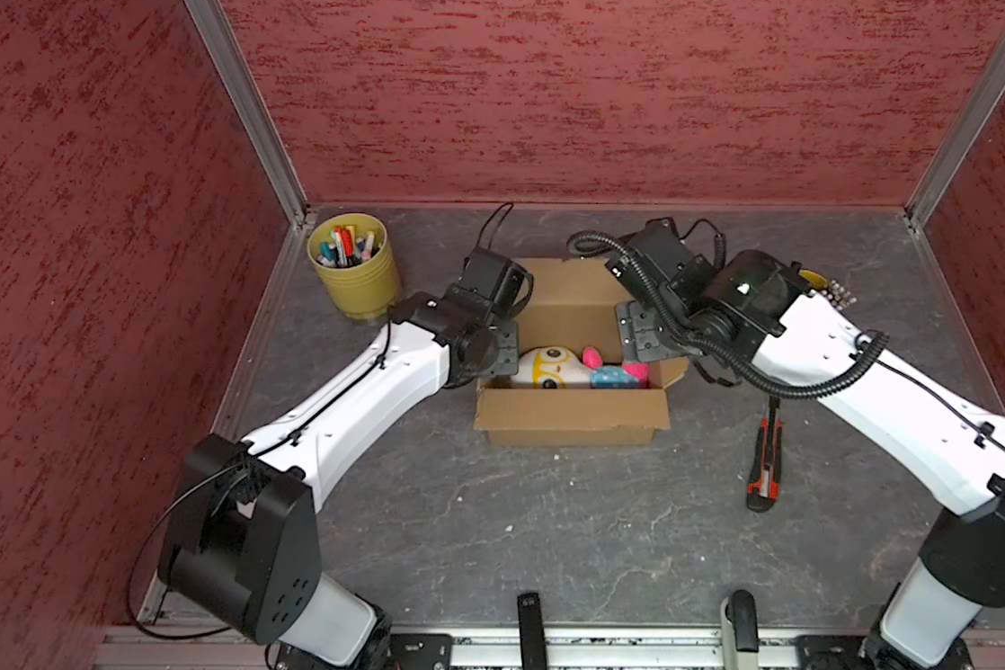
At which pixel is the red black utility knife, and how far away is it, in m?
(766, 483), 0.893 m
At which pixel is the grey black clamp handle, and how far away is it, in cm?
(740, 627), 74.3 cm
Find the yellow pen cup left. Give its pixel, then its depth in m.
(352, 252), 1.007 m
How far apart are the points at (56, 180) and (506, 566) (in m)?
0.681
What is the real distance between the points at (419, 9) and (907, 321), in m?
0.917
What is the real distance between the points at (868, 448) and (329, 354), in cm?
83.0
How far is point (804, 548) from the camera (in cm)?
85.4
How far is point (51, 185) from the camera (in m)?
0.692
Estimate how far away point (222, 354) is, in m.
1.039
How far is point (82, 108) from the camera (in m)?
0.728
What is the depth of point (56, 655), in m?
0.705
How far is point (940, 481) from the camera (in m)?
0.465
